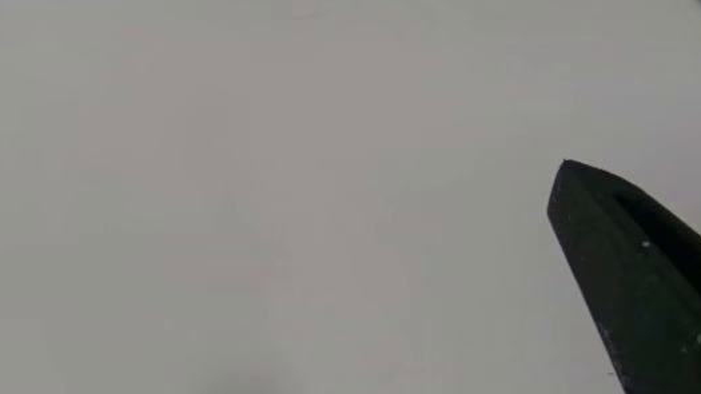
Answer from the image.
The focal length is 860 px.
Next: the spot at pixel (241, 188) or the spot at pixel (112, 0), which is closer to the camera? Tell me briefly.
the spot at pixel (241, 188)

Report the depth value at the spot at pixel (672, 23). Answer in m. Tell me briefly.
That's 0.326 m.

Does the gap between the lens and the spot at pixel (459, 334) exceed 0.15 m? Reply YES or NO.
YES

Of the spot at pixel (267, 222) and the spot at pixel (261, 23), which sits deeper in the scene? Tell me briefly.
The farther one is the spot at pixel (261, 23).

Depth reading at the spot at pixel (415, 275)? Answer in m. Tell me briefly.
About 0.232 m.

